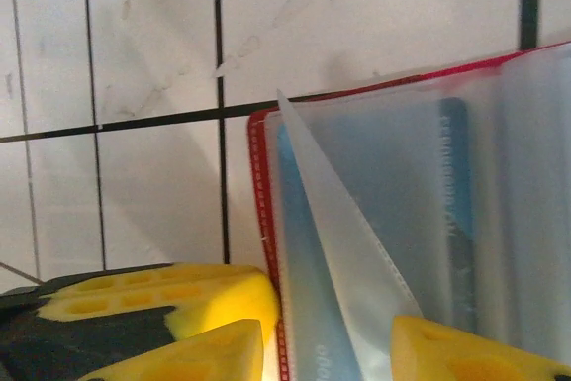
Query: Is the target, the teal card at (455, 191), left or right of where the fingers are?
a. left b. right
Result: b.
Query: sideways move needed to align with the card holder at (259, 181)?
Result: 0.8 in to the left
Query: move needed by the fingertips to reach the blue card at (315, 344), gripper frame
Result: 0.1 in to the left, 0.6 in down and 0.5 in forward
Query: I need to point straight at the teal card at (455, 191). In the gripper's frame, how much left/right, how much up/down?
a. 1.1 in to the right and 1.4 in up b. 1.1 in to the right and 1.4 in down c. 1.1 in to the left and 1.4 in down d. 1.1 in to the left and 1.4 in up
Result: a.
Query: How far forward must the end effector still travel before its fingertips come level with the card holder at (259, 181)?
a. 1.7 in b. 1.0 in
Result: a.
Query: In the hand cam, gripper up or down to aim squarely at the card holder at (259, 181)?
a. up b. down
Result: a.
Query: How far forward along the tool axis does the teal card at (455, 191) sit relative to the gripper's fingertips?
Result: 0.3 in
